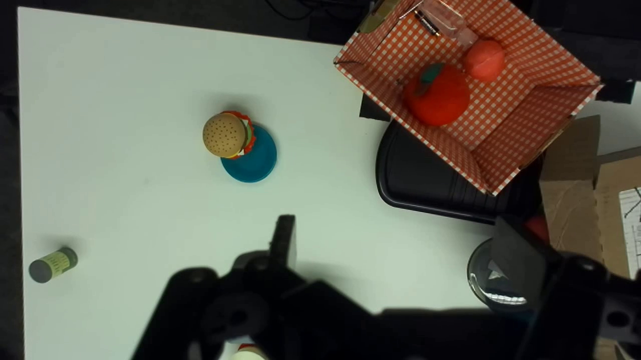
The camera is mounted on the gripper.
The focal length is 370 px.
Q: What's the z-distance of the lid at (482, 278) from the camera? Report lengths in mm.
A: About 541 millimeters
Q: How far does the lid at (482, 278) sit from point (292, 61)? Report lengths in mm.
A: About 446 millimeters
Q: Point (387, 181) or point (587, 190): which one is nearer the camera?
A: Point (587, 190)
Q: Judging by depth only, is point (147, 276) nearer to the viewer than point (292, 111)?
A: No
Q: Is point (437, 120) farther from the camera than point (69, 82), or is it the other way around?
A: Point (69, 82)
Q: Can you tell if point (292, 61) is more than 1000 millimeters away from the camera?
A: No
Q: Checking: how far is point (587, 190) from point (387, 181)? Report lengths in mm.
A: About 267 millimeters
